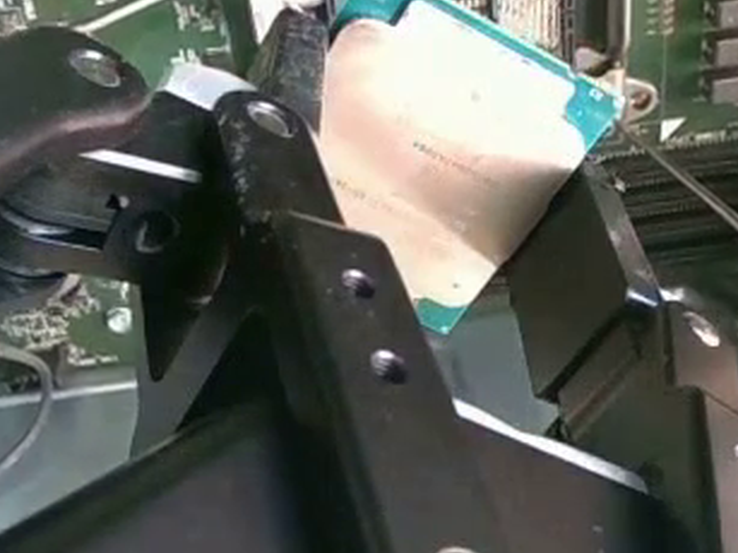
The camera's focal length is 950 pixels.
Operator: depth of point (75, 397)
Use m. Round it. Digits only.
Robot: 0.28
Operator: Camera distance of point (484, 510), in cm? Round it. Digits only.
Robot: 7
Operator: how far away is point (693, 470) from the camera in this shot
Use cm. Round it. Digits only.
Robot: 9
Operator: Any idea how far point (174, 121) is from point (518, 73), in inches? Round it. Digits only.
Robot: 2
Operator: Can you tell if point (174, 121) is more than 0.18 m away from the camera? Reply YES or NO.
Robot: NO
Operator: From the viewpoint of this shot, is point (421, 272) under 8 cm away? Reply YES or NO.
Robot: NO
